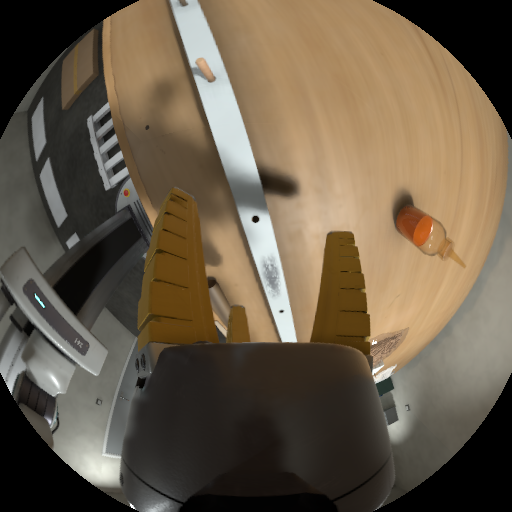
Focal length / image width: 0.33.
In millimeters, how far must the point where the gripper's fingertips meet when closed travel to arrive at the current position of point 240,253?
75

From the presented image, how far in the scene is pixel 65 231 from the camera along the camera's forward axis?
0.961 metres

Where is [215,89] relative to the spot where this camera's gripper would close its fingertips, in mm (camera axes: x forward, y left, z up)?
(-56, 28, 124)

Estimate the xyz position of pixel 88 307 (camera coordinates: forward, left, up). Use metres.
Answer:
(0.374, 0.601, -0.185)

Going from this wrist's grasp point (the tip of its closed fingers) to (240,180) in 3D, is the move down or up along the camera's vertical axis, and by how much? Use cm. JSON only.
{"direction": "up", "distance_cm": 5.9}

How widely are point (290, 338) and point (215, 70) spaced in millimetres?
344

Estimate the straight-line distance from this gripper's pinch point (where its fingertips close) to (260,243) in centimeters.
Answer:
2.4

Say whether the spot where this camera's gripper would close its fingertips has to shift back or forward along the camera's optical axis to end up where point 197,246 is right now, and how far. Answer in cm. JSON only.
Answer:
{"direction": "back", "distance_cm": 5.9}

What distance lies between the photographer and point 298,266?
0.221 meters

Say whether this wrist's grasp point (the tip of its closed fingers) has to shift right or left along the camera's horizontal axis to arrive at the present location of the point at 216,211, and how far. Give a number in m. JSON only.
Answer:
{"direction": "left", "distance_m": 0.041}

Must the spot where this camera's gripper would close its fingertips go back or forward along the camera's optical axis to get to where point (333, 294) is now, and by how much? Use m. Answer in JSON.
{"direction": "back", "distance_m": 0.062}

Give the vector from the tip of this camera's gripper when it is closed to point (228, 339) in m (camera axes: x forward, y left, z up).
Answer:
(-0.015, 0.020, -0.066)

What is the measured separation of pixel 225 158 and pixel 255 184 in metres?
0.032

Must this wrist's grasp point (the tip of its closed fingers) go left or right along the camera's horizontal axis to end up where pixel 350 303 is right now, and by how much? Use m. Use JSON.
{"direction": "right", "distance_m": 0.044}

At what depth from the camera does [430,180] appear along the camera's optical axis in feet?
0.456

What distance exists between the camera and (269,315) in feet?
0.916

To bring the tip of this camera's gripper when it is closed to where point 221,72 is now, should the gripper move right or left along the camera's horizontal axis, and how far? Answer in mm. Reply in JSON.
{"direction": "left", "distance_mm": 24}

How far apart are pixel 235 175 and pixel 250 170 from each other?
0.48 inches

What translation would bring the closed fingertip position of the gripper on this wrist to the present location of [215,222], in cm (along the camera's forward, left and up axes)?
(4.9, 4.4, 3.8)

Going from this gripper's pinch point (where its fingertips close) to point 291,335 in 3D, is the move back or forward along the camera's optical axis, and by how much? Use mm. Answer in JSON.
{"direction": "forward", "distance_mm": 113}
